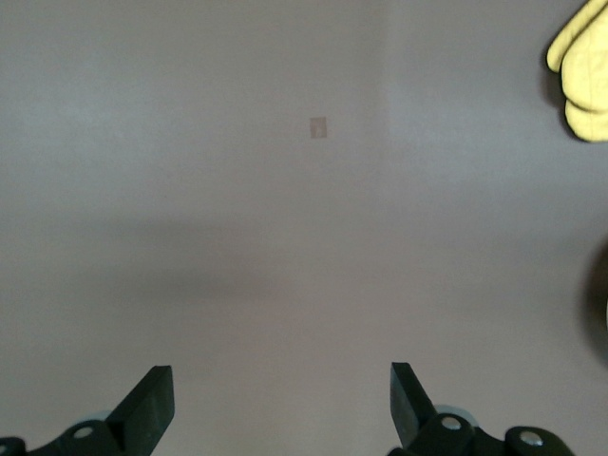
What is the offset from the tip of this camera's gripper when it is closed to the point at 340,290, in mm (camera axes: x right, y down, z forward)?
(62, 28, 407)

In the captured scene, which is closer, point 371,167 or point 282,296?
point 371,167

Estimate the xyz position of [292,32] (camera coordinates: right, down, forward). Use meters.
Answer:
(-0.021, -0.280, 0.514)

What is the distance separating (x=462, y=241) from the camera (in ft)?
1.820

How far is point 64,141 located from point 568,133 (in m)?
0.740

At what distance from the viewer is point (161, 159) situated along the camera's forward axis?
547 mm

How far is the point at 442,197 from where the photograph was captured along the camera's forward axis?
0.545m

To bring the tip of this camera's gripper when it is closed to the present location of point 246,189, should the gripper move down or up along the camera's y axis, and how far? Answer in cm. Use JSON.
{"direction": "up", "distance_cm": 12.6}

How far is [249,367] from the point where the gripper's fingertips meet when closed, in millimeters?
467

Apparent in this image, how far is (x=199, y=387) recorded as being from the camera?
1.982ft

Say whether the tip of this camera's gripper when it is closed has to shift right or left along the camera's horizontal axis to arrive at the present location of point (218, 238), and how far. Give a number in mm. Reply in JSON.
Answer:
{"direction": "left", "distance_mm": 126}

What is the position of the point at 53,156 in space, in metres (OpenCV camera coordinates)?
(-0.382, -0.114, 0.549)

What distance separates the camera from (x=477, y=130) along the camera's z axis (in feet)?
1.735

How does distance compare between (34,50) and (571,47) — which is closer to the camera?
(571,47)

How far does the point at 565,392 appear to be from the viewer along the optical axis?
589 mm

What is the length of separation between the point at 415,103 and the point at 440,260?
9.29 inches

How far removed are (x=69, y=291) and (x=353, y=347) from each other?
1.516 ft

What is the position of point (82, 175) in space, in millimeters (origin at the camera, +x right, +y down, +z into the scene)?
(-341, -86, 553)

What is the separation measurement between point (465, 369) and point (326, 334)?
230 mm

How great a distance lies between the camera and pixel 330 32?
51.3 cm

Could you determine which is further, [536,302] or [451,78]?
[536,302]

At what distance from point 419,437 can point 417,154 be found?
48.5 cm

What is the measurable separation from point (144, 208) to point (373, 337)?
408 millimetres

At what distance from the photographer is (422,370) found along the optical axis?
23.21 inches

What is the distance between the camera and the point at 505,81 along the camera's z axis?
0.517 meters
